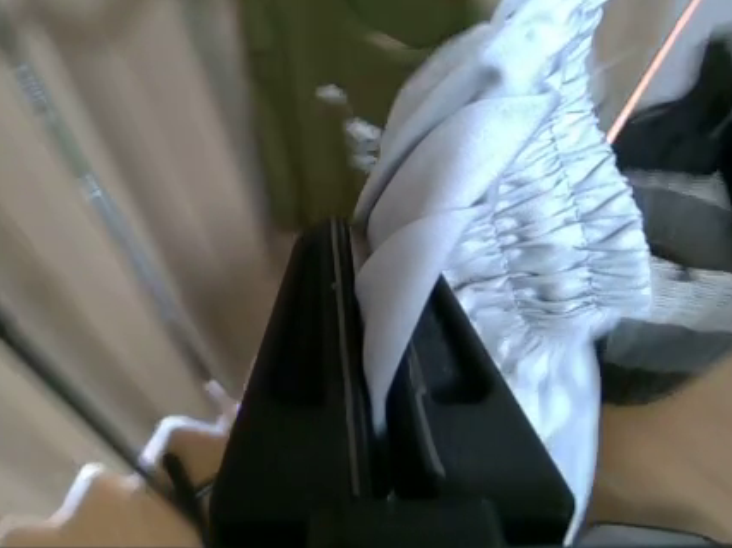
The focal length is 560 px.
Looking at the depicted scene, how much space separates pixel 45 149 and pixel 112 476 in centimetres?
83.2

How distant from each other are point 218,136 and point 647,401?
1.004m

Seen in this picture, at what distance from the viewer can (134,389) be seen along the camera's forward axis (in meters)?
1.118

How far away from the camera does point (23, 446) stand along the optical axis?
100.4 cm

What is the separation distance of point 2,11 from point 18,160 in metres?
0.193

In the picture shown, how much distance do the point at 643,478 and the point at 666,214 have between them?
20.67 inches

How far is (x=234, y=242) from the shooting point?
99.1 cm

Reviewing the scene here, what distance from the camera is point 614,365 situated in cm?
111.5

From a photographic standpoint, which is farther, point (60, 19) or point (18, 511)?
point (18, 511)

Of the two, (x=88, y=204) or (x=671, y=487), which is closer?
(x=88, y=204)

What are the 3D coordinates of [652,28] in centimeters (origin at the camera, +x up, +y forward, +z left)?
(57.4, 134.7, -66.1)

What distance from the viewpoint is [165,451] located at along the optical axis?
124.7cm

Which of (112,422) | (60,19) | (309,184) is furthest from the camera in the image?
(112,422)

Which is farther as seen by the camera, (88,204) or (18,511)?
(18,511)

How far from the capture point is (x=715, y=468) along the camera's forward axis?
114.4cm

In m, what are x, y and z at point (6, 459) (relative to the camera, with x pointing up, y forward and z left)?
(-0.345, 0.976, 0.666)

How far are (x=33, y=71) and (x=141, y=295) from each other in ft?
1.328

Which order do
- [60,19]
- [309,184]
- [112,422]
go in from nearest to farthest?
[60,19] → [309,184] → [112,422]

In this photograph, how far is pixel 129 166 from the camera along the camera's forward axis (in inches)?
29.70

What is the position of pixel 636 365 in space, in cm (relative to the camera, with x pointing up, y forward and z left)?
(-16.9, 109.3, -49.9)

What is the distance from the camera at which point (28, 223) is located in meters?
0.750

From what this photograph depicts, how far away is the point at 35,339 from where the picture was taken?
0.842 m

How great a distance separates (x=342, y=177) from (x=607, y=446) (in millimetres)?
820
